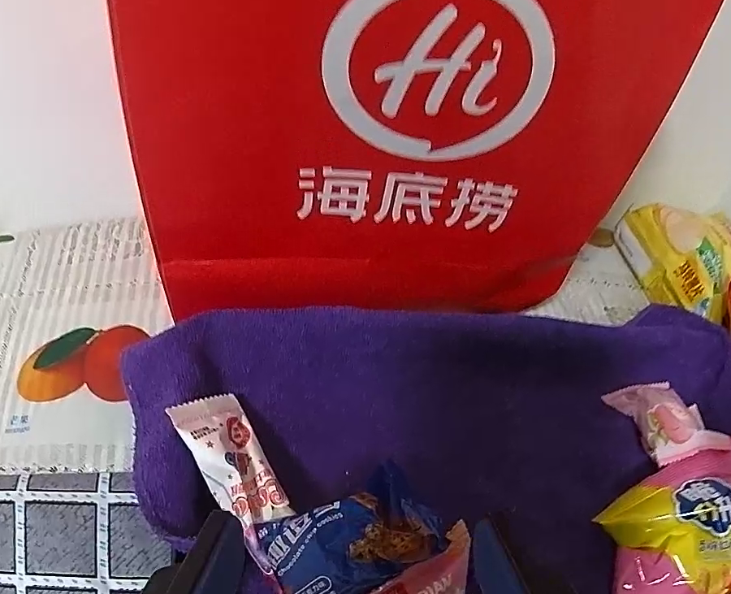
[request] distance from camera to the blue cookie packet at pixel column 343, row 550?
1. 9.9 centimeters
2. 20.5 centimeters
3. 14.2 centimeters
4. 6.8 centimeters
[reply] 3
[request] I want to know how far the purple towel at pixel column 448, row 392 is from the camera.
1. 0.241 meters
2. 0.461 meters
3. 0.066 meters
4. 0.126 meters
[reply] 1
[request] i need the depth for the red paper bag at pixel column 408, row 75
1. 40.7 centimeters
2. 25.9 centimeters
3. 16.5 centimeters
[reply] 3
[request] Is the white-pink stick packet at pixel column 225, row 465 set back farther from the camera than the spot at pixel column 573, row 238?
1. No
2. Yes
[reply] 1
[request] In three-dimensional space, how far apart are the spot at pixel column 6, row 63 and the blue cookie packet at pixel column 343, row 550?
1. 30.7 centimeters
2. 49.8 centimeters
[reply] 1
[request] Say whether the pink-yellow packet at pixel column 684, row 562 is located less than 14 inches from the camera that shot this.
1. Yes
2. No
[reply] 1
